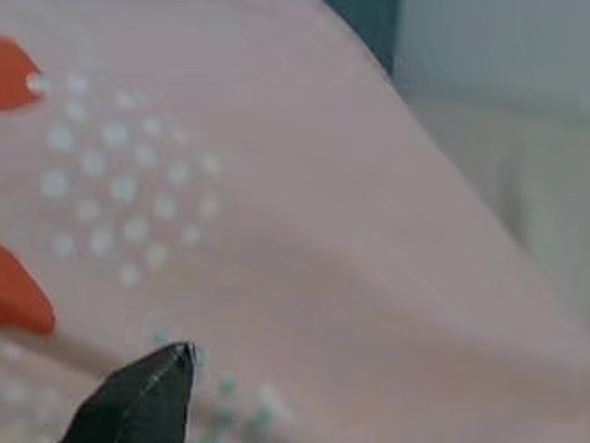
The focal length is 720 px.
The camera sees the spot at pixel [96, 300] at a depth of 21.7 centimeters.
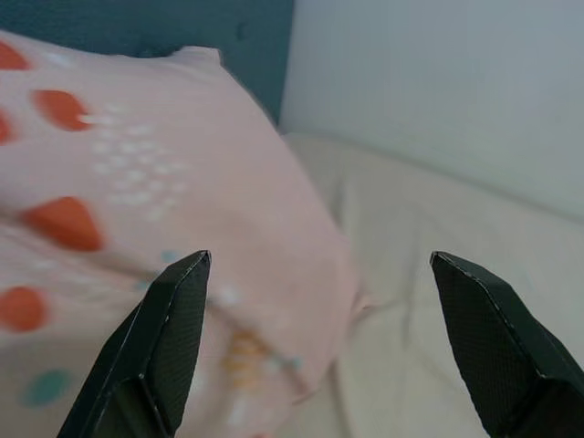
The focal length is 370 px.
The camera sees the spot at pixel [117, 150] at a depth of 20.0 centimeters.
